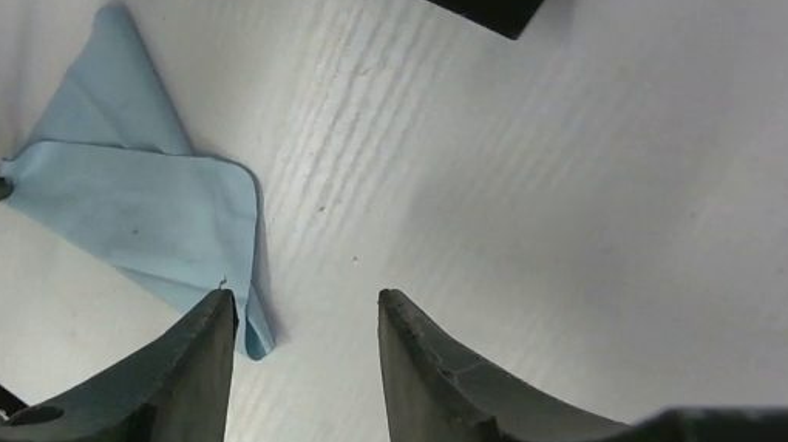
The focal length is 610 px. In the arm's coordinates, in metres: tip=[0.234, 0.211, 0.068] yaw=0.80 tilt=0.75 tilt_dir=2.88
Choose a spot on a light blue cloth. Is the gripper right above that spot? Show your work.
Light blue cloth: at (108, 175)
Going straight down, the gripper lands at: (381, 241)
Error right in the picture: about -0.114 m
Error up in the picture: about 0.014 m
Picture right, in the arm's axes = (cos(yaw), sin(yaw)) = (cos(0.80), sin(0.80)) = (0.697, 0.717)
Picture up, in the arm's axes = (-sin(yaw), cos(yaw)) = (-0.717, 0.697)
Move = error right * picture right + error up * picture up = -0.114 * (0.697, 0.717) + 0.014 * (-0.717, 0.697) = (-0.089, -0.072) m
Target = tip + move = (0.234, 0.211) + (-0.089, -0.072) = (0.145, 0.139) m
Length of the move = sqrt((-0.089)^2 + (-0.072)^2) = 0.114 m
Lined up (within 0.02 m)? 0.114 >= 0.02, so no
